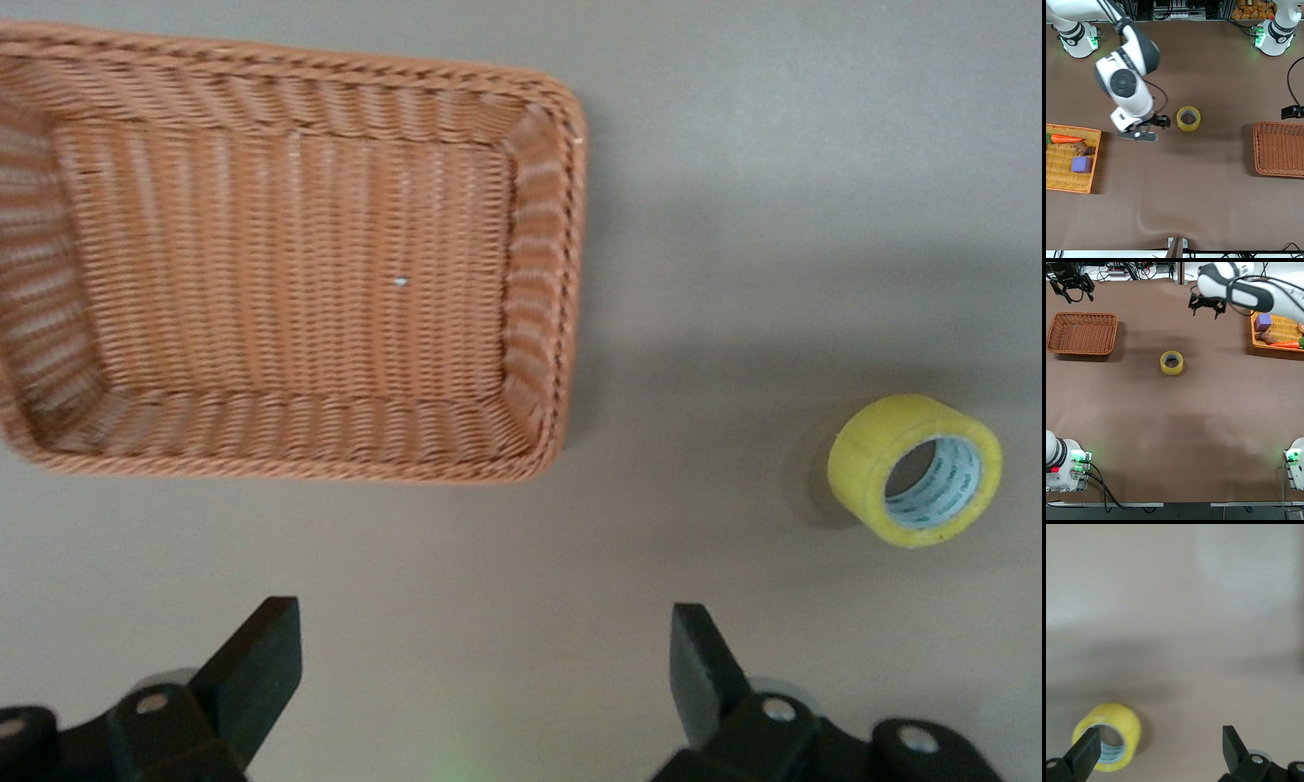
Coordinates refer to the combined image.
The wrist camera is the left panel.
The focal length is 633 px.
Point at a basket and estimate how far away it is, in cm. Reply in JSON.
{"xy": [554, 292], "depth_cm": 38.0}
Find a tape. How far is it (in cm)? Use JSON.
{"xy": [916, 469], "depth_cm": 52.3}
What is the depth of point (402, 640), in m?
0.53
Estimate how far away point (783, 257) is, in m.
0.45
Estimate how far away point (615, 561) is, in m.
0.52
